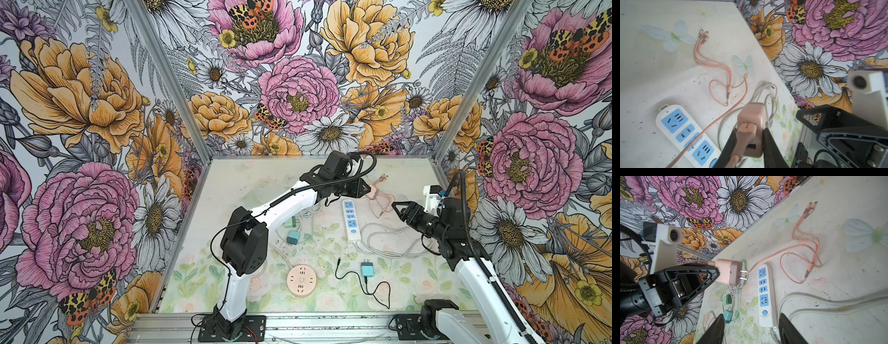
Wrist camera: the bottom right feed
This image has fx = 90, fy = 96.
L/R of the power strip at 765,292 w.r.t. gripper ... right
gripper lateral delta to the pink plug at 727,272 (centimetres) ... left 4.2
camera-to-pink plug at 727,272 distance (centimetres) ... 17.0
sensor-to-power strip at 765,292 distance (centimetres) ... 30.9
